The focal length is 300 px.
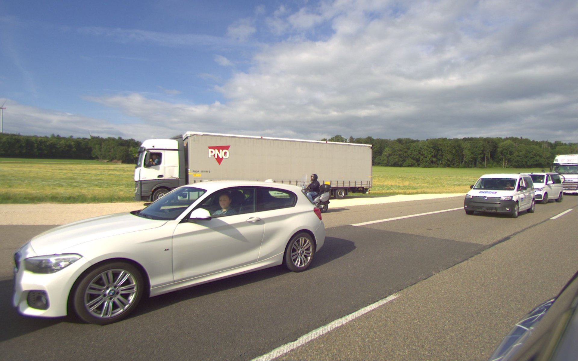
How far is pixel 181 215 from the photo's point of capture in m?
3.83

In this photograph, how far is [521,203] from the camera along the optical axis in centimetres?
1202

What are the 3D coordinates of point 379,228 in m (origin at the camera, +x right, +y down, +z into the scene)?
(2.81, 1.48, 8.88)

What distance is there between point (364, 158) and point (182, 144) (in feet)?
43.1

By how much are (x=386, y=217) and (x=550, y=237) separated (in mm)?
4676

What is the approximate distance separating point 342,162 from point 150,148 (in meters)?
12.7

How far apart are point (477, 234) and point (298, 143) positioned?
13537 millimetres

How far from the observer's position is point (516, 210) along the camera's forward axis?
11.5m

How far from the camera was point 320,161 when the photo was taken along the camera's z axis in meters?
21.0

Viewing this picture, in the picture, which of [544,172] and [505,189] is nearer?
[505,189]

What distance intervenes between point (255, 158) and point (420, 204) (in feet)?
32.9

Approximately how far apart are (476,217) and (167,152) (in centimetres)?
1508

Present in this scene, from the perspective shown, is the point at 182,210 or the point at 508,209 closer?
the point at 182,210

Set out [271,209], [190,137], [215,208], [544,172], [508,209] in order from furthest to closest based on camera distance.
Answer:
[544,172] > [190,137] > [508,209] > [271,209] > [215,208]

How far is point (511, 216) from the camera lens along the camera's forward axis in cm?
1190

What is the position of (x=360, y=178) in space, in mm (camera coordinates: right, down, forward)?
(5647, 139, 22447)

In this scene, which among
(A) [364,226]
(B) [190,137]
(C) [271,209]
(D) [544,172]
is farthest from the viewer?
(D) [544,172]

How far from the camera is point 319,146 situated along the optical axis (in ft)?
68.7

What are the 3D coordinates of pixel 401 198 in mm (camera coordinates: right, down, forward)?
(8724, 1551, 22496)

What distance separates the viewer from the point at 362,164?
22568mm

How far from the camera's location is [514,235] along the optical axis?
7.92 m

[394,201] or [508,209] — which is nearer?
[508,209]

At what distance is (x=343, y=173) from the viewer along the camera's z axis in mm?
21818
